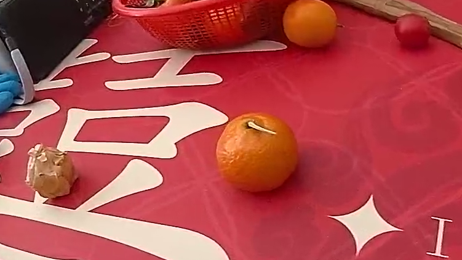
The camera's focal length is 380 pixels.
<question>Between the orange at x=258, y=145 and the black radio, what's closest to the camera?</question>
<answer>The orange</answer>
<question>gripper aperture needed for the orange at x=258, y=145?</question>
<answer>0.034 metres</answer>
